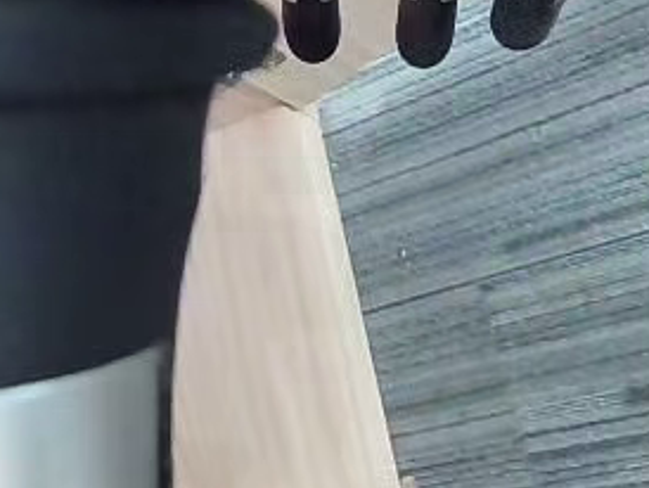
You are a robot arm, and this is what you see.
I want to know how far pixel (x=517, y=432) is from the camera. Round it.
The depth is 23 inches.

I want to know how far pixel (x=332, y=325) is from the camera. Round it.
The depth is 25 inches.

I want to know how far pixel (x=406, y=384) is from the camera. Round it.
The depth is 25 inches.

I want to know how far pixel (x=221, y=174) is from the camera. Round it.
The depth is 23 inches.

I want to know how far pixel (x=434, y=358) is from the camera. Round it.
The depth is 25 inches.

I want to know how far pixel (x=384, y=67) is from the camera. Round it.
The depth is 27 inches.

